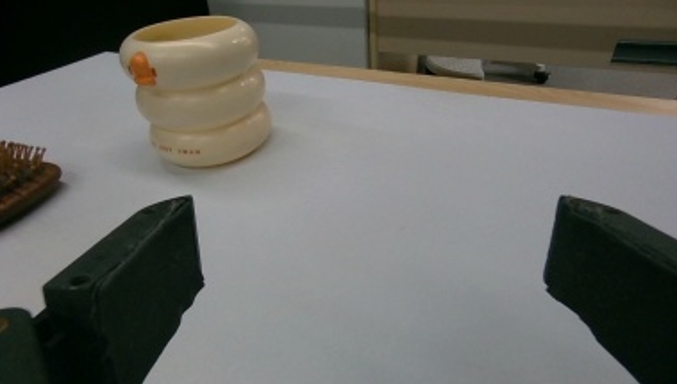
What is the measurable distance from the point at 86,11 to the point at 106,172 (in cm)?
135.2

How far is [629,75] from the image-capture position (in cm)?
128.0

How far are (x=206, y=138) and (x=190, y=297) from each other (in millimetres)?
229

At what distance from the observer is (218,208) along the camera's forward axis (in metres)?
0.27

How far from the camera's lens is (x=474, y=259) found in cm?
21.4

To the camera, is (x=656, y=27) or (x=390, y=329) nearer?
(x=390, y=329)

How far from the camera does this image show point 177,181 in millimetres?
302

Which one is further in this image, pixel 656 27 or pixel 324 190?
pixel 656 27

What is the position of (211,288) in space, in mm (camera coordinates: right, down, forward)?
(-69, 52, 211)

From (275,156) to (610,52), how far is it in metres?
1.30

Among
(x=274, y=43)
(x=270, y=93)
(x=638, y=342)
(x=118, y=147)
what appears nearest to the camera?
(x=638, y=342)

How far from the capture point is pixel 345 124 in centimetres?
36.3

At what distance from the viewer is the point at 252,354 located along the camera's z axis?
0.582 feet

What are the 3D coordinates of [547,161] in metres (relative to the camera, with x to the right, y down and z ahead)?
(0.155, -0.023, 0.287)

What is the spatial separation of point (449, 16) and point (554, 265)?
1.42 metres

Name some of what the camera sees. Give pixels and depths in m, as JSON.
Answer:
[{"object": "cup", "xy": [200, 90], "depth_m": 0.277}]

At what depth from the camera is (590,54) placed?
121.2cm

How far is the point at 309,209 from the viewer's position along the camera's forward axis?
0.26 meters
